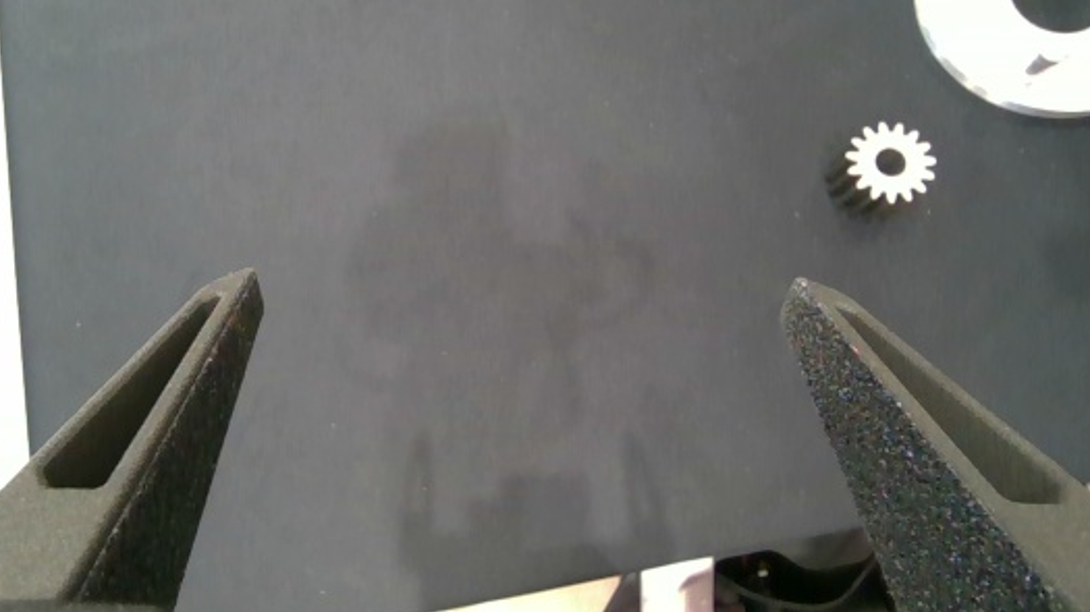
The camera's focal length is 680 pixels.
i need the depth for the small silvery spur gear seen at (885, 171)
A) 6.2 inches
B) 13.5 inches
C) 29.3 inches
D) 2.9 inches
B) 13.5 inches
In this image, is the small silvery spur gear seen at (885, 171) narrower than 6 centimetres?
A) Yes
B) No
A) Yes
